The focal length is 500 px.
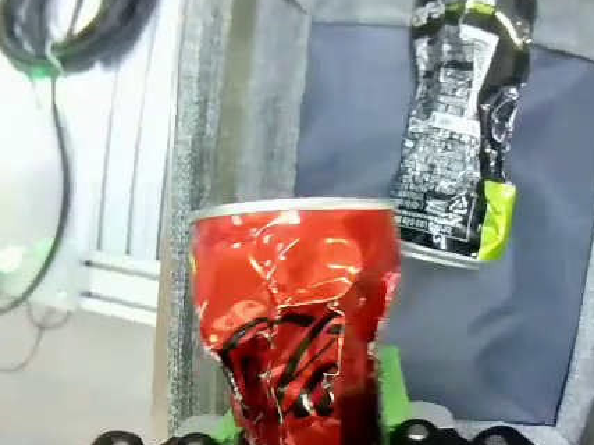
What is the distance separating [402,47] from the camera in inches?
9.40

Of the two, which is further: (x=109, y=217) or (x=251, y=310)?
(x=109, y=217)

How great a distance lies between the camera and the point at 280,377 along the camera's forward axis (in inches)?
4.15

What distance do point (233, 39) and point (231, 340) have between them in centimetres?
14.7

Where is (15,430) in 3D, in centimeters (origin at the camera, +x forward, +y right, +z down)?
(124.2, -84.3, 60.5)

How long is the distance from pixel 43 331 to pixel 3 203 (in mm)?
970

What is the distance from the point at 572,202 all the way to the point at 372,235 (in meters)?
0.18

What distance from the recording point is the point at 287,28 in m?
0.24

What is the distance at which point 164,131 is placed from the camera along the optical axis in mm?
421

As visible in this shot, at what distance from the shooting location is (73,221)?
435 mm

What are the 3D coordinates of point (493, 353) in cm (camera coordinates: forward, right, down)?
(24.6, 10.4, 6.9)

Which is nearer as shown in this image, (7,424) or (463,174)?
(463,174)

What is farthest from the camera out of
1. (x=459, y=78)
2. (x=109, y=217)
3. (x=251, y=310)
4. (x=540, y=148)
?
(x=109, y=217)

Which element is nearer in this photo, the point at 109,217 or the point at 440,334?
the point at 440,334

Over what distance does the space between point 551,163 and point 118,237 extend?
1.175 ft

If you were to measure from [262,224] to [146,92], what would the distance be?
354 millimetres

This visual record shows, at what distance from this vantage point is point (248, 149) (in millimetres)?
248

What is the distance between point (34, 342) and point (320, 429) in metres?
1.32

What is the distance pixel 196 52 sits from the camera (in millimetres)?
181

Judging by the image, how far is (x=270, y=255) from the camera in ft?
0.35

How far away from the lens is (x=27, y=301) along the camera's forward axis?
1.444 feet

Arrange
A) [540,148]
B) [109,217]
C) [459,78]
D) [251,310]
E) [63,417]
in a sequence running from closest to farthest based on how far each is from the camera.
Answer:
1. [251,310]
2. [459,78]
3. [540,148]
4. [109,217]
5. [63,417]

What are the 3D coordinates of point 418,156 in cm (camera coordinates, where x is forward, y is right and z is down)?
(20.7, 5.1, -2.8)
